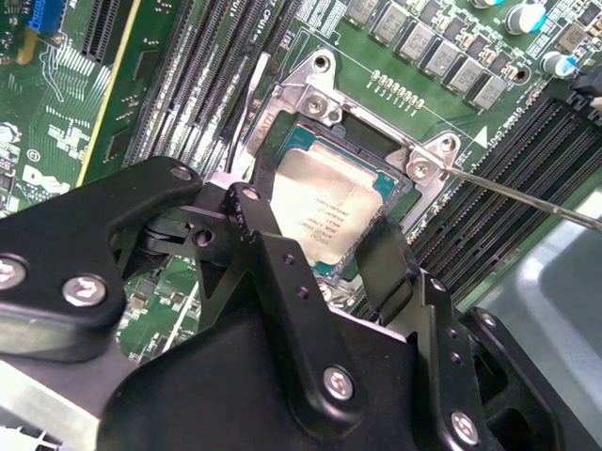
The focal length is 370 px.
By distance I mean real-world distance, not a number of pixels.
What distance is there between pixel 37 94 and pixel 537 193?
198 millimetres

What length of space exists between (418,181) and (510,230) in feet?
0.161

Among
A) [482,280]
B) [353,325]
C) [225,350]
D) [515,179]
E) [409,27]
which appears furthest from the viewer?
[482,280]

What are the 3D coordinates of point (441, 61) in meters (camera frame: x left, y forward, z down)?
(-0.048, 0.124, -0.054)

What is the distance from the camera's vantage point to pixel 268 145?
0.472ft

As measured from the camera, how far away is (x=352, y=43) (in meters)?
0.127

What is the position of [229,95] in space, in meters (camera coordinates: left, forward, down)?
(0.026, 0.135, -0.047)

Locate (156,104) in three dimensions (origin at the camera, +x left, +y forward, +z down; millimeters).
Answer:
(53, 136, -44)

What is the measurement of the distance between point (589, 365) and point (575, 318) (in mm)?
18

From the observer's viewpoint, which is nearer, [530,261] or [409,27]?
[409,27]

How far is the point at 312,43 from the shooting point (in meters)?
0.127

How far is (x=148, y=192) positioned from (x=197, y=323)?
120 mm

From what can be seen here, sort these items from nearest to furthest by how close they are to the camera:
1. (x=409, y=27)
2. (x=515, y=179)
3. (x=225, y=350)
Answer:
(x=225, y=350) < (x=409, y=27) < (x=515, y=179)

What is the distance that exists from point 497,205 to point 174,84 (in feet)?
0.442

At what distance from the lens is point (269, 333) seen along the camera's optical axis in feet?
0.241

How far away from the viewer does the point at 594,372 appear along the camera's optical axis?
123 millimetres

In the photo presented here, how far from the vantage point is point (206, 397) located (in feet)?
0.192

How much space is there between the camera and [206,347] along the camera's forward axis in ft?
0.219

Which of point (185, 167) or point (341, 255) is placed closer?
point (185, 167)

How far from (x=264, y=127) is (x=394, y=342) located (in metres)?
0.090

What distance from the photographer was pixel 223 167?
0.148 meters

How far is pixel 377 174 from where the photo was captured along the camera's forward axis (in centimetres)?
14.3

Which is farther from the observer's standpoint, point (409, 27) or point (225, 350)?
point (409, 27)
